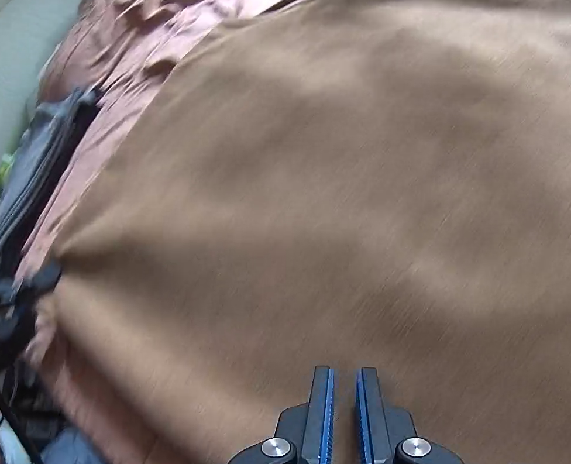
**Question:** depth of the surface at (428,309)
Measure in centimetres. Digits only.
**Answer:** 11.5

**Question:** depth of the surface at (467,373)
Measure in centimetres. Digits only.
**Answer:** 10.3

**Question:** depth of the surface at (385,275)
Measure in centimetres. Digits only.
**Answer:** 12.6

**Question:** depth of the surface at (381,416)
Measure in centimetres. Digits only.
**Answer:** 8.8

